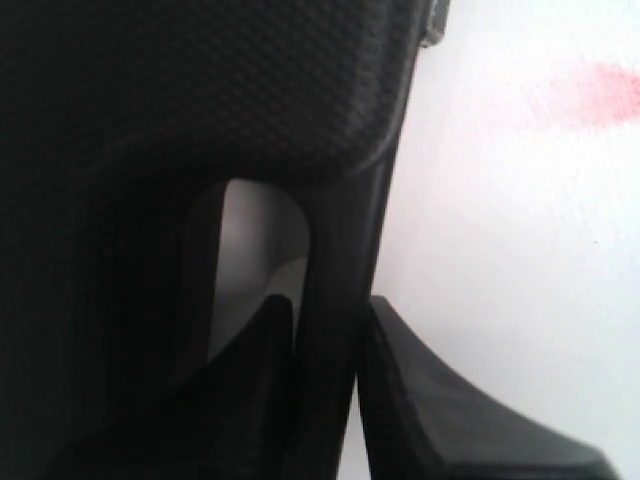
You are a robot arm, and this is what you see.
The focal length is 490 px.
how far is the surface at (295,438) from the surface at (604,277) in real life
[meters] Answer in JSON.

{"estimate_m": 0.109}

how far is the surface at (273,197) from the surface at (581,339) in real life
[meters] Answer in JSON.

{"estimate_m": 0.094}

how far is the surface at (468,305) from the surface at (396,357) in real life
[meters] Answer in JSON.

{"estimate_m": 0.062}

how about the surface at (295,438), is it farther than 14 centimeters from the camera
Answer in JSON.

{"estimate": false}

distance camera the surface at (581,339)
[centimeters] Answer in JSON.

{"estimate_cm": 13.8}

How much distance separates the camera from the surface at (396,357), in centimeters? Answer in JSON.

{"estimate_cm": 8.4}

